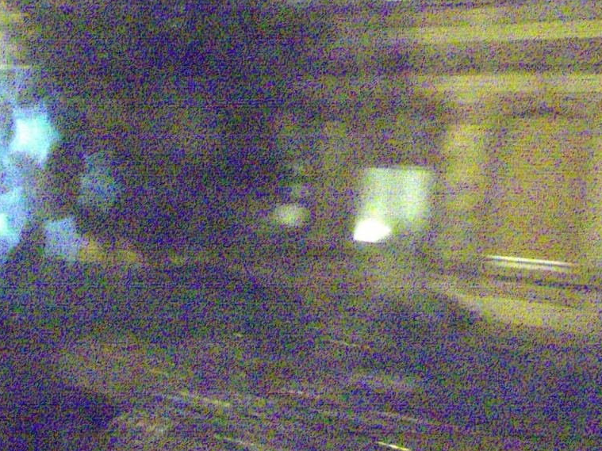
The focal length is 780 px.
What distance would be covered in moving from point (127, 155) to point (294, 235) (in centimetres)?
295

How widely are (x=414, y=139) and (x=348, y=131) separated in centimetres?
97

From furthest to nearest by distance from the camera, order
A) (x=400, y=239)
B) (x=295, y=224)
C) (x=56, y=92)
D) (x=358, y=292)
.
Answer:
(x=400, y=239) > (x=295, y=224) > (x=56, y=92) > (x=358, y=292)

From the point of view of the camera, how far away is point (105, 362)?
887cm

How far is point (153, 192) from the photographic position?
10.1 metres

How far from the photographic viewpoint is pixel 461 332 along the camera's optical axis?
9.23 meters

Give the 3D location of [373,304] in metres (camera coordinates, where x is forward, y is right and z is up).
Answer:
(8.51, 0.74, -0.82)

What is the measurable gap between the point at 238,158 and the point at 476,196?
3.73 metres

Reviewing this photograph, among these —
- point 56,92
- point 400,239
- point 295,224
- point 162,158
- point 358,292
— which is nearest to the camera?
point 358,292

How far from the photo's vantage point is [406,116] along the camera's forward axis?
12154mm

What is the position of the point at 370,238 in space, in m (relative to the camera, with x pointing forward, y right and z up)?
(12.28, 1.03, -0.21)

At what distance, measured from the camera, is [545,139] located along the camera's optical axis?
37.2ft

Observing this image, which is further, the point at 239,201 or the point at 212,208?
the point at 239,201

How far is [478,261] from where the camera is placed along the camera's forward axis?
11286 millimetres

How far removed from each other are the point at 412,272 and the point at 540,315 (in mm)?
1773

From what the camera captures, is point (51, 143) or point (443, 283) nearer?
point (51, 143)

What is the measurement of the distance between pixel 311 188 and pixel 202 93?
11.8 feet

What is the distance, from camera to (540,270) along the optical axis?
36.5ft

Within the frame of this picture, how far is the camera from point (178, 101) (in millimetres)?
9452

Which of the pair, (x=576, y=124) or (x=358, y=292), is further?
(x=576, y=124)

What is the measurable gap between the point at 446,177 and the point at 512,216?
1024 mm

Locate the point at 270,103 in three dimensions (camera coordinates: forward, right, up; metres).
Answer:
(10.01, -0.41, 1.48)

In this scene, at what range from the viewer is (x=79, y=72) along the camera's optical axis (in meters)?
10.1
